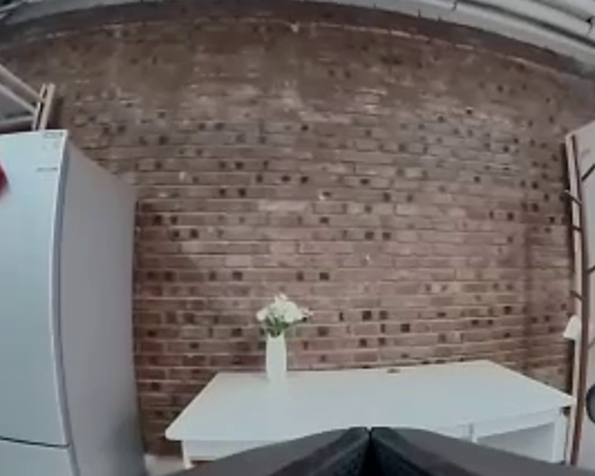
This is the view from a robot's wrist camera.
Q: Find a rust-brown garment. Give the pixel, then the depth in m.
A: Not in the image.
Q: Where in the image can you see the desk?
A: 370,405
